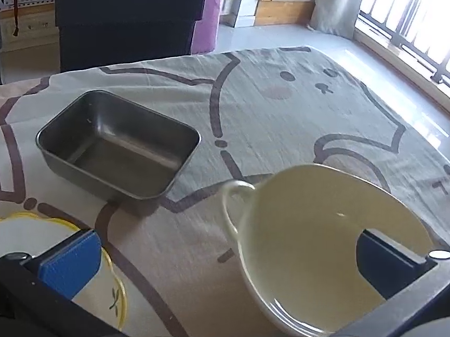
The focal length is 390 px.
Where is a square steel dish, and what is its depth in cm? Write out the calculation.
Location: (106, 144)
Edges: (55, 116), (175, 177)
Span in the image = sqrt((175 - 55)^2 + (177 - 116)^2) = 135 px
Actual span ≈ 13.4 cm
Distance = focal length * actual span / span in the image = 390 * 13.4 / 135 = 38.7 cm
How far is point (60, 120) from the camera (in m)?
0.350
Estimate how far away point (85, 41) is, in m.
0.921
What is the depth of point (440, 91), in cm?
222.9
